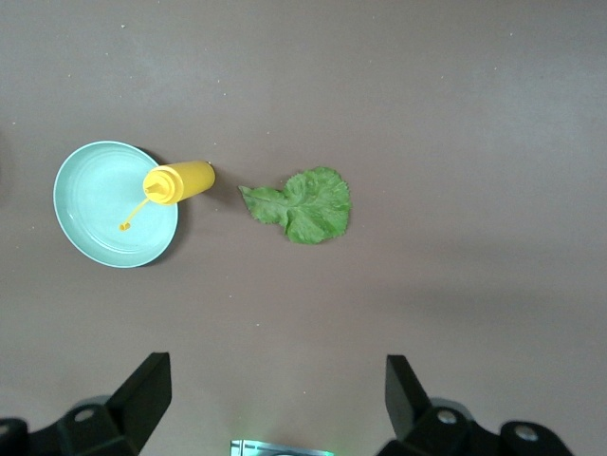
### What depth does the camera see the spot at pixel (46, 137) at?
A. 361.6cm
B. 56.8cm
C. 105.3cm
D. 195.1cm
B

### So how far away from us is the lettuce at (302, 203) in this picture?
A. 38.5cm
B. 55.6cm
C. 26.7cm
B

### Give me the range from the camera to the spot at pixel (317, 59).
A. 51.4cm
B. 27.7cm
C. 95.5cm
A

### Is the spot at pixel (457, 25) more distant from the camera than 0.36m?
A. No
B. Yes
B

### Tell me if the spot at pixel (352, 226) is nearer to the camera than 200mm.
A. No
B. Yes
A

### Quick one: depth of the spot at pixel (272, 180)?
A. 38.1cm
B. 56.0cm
B

